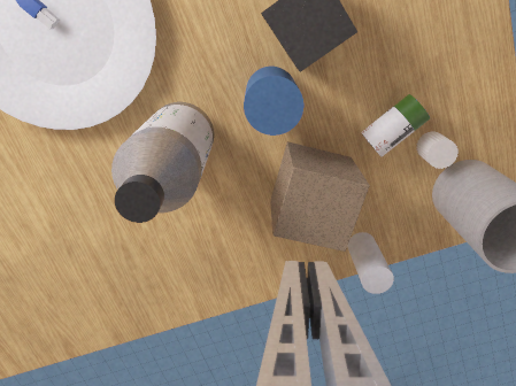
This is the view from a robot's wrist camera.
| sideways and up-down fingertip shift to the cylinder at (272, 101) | Left 9 mm, up 4 mm |
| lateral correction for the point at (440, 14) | Right 154 mm |
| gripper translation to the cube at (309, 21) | Right 22 mm, up 69 mm, forward 268 mm |
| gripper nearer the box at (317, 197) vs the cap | The box |
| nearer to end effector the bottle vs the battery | The bottle |
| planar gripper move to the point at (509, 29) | Right 226 mm, up 62 mm |
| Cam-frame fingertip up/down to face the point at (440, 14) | Up |
